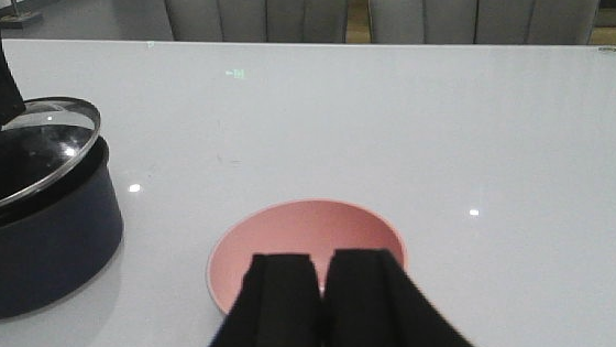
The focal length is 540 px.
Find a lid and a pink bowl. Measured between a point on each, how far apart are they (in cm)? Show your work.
Lid: pixel (44, 141), depth ≈ 44.6 cm
Pink bowl: pixel (316, 228), depth ≈ 42.9 cm
Gap in the image plane ≈ 23.2 cm
Depth gap = 44.6 - 42.9 = 1.7 cm
Distance = sqrt(gap in the image plane^2 + depth gap^2) = sqrt(23.2^2 + 1.7^2) = 23.3 cm
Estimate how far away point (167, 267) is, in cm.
46.2
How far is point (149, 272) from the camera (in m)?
0.457
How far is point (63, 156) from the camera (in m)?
0.432
